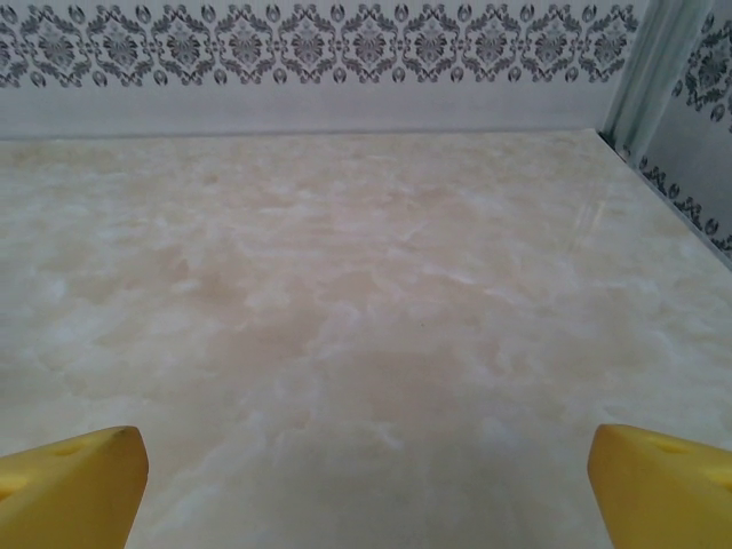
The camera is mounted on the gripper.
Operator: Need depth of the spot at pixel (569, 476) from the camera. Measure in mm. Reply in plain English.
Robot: It's 196 mm away.
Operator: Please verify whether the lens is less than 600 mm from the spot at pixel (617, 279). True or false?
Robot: true
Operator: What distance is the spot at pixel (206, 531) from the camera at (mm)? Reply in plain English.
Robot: I'd estimate 179 mm.
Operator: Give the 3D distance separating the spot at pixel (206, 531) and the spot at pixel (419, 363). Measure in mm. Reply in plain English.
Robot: Just about 125 mm.
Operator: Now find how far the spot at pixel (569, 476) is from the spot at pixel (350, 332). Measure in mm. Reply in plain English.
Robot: That's roughly 129 mm.
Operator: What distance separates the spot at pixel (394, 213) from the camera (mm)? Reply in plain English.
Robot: Approximately 344 mm.
